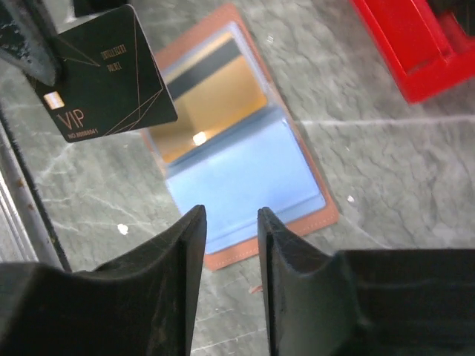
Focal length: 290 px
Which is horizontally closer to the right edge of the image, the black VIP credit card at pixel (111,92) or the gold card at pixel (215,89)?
the gold card
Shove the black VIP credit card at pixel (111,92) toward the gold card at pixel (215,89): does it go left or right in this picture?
right
